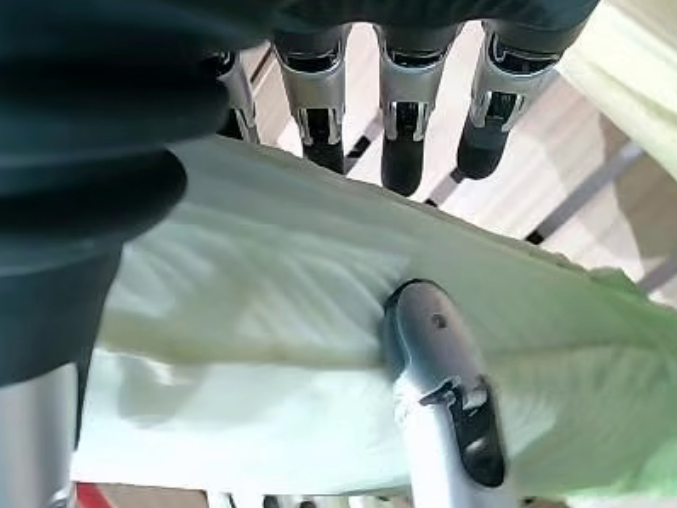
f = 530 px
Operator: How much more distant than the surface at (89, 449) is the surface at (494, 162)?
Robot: roughly 6.9 cm
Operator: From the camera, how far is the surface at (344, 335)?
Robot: roughly 11.5 cm
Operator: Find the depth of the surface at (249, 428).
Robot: roughly 11.3 cm
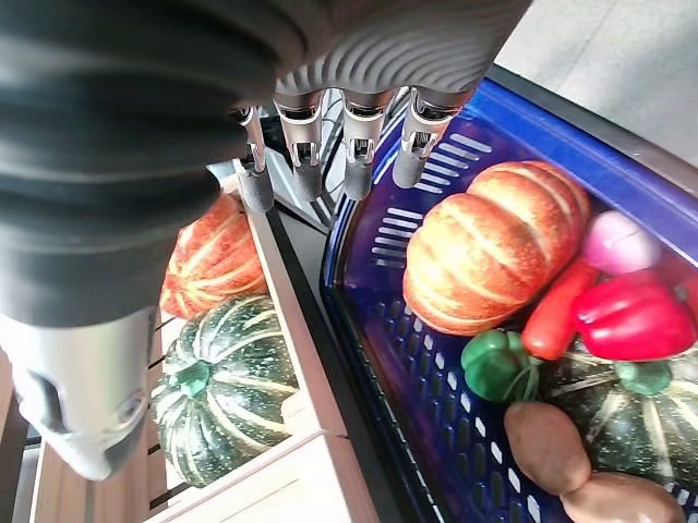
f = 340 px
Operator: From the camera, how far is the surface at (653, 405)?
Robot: roughly 35.4 cm
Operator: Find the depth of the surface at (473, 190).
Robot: roughly 35.7 cm
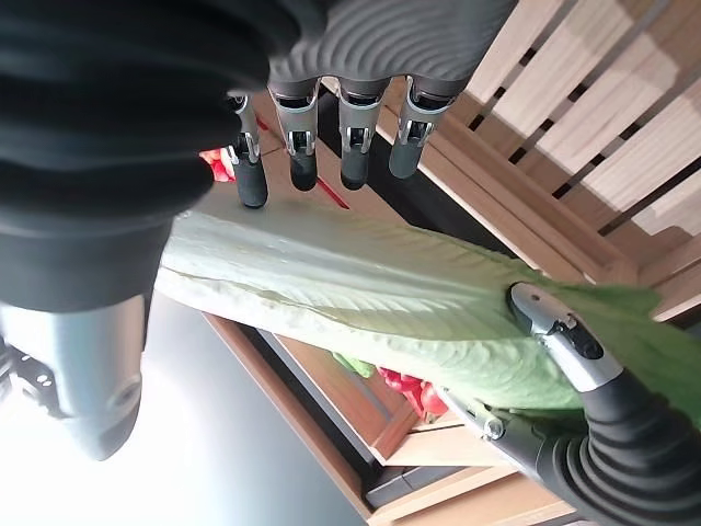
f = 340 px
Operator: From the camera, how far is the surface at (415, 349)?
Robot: roughly 17.8 cm
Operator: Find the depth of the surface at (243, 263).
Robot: roughly 17.8 cm
